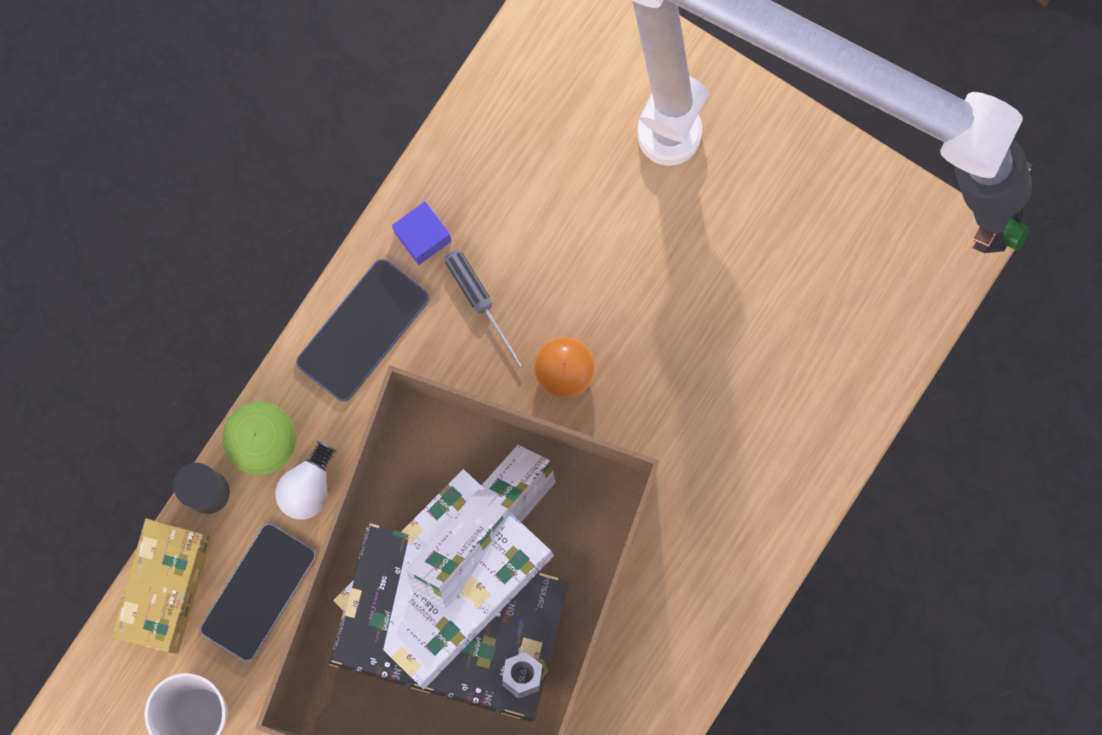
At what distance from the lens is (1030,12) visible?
3415 millimetres

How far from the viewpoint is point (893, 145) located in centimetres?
339.1

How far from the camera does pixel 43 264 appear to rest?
11.079 ft

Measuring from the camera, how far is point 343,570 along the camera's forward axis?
2.68 metres

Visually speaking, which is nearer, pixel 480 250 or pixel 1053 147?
pixel 480 250

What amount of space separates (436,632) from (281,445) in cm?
26.3

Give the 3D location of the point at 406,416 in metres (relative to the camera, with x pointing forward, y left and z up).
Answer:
(2.702, 0.157, -0.053)

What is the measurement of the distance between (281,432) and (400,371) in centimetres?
15.3

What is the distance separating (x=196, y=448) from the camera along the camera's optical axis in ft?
10.96

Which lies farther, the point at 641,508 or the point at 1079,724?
the point at 1079,724

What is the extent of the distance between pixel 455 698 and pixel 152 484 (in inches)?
34.69

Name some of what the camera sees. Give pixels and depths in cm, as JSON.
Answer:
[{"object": "screwdriver", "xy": [473, 291], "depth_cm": 270.3}, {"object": "cup", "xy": [185, 707], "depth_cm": 266.0}]

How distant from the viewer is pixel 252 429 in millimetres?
2631

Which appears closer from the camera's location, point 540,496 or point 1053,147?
point 540,496

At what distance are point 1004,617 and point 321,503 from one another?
3.562 ft

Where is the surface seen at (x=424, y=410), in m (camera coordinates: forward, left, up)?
(2.703, 0.138, -0.046)

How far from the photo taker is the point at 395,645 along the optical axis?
2.58 meters

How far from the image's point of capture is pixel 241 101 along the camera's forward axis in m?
3.41
